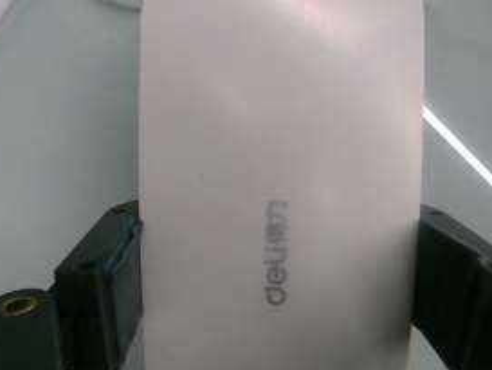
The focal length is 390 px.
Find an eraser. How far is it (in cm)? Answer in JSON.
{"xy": [282, 217], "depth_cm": 8.7}
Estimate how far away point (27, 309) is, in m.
0.066
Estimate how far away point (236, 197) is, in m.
0.087
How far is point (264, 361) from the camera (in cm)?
8.9
